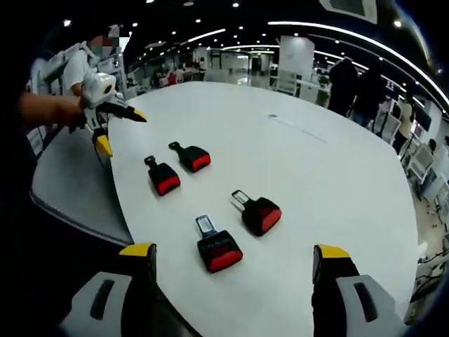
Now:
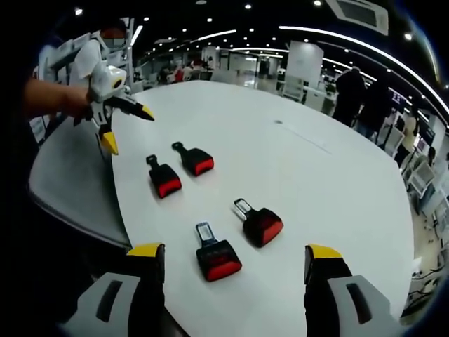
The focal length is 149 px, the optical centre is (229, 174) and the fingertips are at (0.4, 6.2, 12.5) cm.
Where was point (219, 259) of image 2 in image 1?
[220, 249]
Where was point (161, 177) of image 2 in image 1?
[159, 176]
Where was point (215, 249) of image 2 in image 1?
[216, 240]
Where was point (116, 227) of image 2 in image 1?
[118, 226]
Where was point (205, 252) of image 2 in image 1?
[206, 243]
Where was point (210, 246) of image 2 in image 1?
[210, 237]
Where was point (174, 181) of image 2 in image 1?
[173, 178]
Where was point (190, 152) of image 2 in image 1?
[186, 149]
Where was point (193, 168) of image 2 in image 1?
[191, 164]
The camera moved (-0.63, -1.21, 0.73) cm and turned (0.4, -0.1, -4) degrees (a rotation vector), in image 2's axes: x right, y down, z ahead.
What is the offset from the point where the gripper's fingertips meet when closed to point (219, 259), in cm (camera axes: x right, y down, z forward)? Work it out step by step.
Same point in image 1: (220, 249)
Lens distortion: too large to triangulate
Depth by eye ≈ 17.2 cm
Right of the camera ≈ -1.3 cm
Down from the camera ≈ 11.0 cm
Offset = (right, down, depth) - fingertips = (-1.3, 11.0, 17.2) - (0.4, 6.2, 12.5) = (-1.7, 4.8, 4.7) cm
Would closing now pinch that exact spot? no
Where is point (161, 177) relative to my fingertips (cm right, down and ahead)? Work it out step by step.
Same point in image 1: (159, 176)
Lens distortion: small
With the camera's turn undone = (159, 176) rotated by (-0.4, 0.1, 4) degrees = (159, 172)
Shift in y = 172 - 177 = -5 px, too small to triangulate
Depth by eye ≈ 26.4 cm
Right of the camera ≈ -13.1 cm
Down from the camera ≈ 0.6 cm
Offset = (right, down, depth) - fingertips = (-13.1, 0.6, 26.4) - (0.4, 6.2, 12.5) = (-13.5, -5.6, 13.9) cm
Would closing now pinch that exact spot? no
